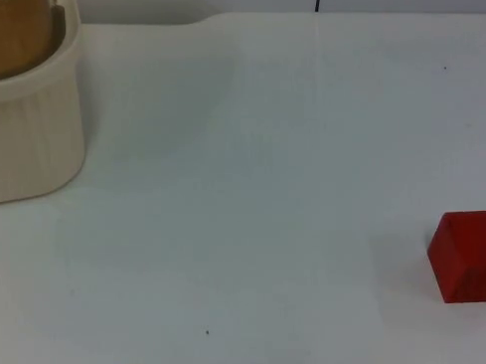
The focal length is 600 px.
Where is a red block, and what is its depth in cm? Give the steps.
Pixel: (465, 256)
Edge pixels: (461, 212), (461, 302)
Size in the image = 302 - 212 = 90 px
True size ~ 6.7 cm
Depth = focal length * true size / size in the image = 600 * 6.7 / 90 = 44.7 cm
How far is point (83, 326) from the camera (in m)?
0.458
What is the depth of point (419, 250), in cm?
49.4
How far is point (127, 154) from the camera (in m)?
0.584
